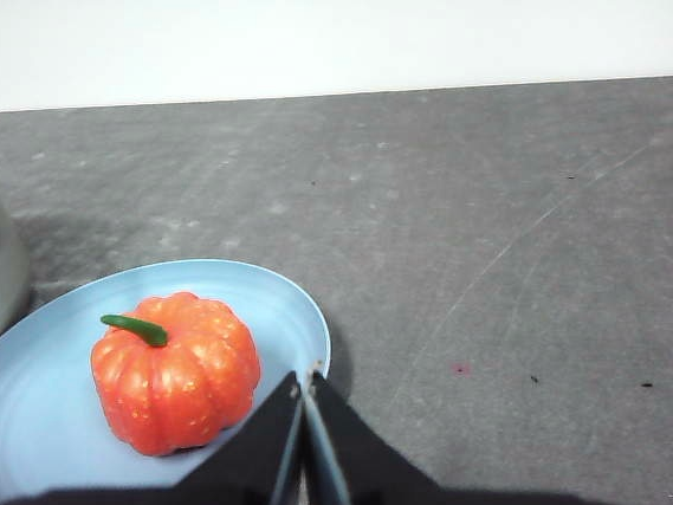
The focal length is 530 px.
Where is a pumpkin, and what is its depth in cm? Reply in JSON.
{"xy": [175, 374], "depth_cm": 23.4}
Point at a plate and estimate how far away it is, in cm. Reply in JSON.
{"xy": [24, 414], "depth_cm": 29.3}
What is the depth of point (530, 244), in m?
0.377
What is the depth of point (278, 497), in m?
0.086
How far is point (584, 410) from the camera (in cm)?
25.8
